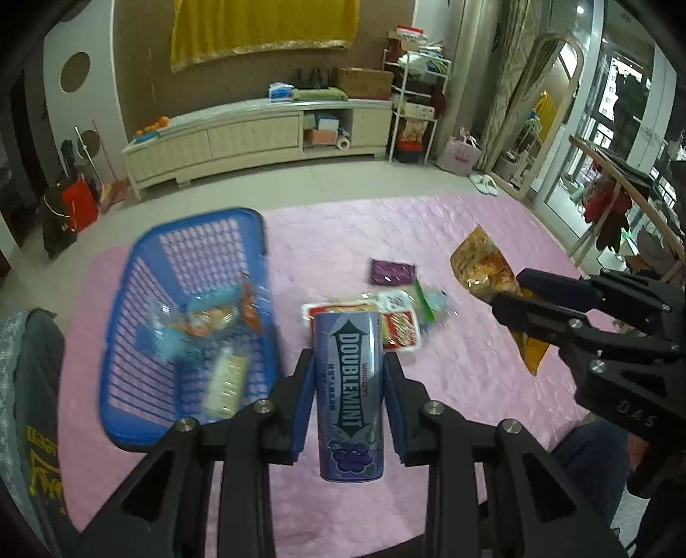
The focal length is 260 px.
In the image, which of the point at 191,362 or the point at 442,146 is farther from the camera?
the point at 442,146

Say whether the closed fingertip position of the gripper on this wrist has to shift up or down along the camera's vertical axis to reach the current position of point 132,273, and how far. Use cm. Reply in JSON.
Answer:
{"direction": "up", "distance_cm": 5.0}

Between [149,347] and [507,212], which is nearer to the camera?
[149,347]

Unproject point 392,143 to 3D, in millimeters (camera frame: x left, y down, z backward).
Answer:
(-283, -902, -1455)

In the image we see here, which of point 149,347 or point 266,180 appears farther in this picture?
point 266,180

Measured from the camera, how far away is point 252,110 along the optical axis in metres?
1.058

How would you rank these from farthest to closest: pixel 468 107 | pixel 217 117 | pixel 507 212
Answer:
1. pixel 468 107
2. pixel 217 117
3. pixel 507 212

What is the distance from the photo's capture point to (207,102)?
3.805 feet

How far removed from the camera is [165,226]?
25.7 cm

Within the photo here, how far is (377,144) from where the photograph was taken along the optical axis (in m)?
1.475

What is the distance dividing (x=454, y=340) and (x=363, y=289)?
0.143 metres

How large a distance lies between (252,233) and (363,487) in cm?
29.8

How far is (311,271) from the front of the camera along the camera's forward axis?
37.8 centimetres

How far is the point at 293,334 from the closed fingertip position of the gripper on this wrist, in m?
0.196

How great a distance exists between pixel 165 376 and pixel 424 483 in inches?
12.35

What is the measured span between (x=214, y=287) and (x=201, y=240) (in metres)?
0.078

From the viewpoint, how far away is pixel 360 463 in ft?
0.307

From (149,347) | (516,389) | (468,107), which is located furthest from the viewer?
(468,107)

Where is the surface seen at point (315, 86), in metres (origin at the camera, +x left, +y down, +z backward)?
(0.193, -1.231, -1.256)

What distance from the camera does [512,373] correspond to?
29.3 cm

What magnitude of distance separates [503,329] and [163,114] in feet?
6.447

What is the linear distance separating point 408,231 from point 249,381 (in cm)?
35.3

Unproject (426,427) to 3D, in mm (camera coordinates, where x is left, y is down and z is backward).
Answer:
(-25, 44, -72)

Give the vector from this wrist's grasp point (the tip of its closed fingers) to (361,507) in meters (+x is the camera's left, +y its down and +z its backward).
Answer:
(-0.014, 0.183, -0.063)

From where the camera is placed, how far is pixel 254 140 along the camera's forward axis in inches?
47.08

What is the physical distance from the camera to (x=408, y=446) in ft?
0.215

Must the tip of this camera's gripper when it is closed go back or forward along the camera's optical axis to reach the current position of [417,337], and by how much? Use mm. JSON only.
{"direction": "forward", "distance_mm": 176}
